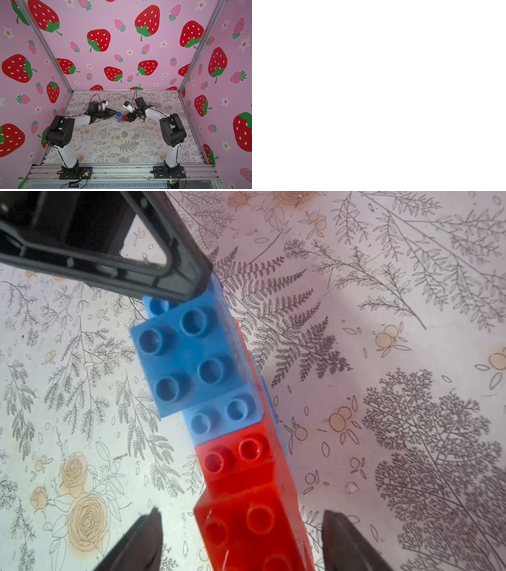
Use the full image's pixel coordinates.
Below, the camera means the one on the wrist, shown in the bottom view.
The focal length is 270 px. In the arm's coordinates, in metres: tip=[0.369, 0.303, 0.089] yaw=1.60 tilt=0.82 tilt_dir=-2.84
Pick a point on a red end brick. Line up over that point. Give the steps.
Red end brick: pixel (251, 542)
Spot straight below the gripper: (253, 535)
Error right in the picture ≈ 0.001 m
Error up in the picture ≈ -0.001 m
Picture right, in the arm's axes = (cos(yaw), sin(yaw)) = (cos(1.60), sin(1.60)) = (-0.029, 1.000)
Picture up, in the arm's axes = (-sin(yaw), cos(yaw)) = (-1.000, -0.029)
Move = error right × picture right + error up × picture up = 0.001 × (-0.029, 1.000) + (-0.001) × (-1.000, -0.029) = (0.001, 0.001) m
Target = tip + move = (0.369, 0.303) + (0.001, 0.001) = (0.370, 0.304) m
Length of the move = √(0.001² + 0.001²) = 0.001 m
Lined up to begin with (within 0.02 m)? 0.001 < 0.02, so yes
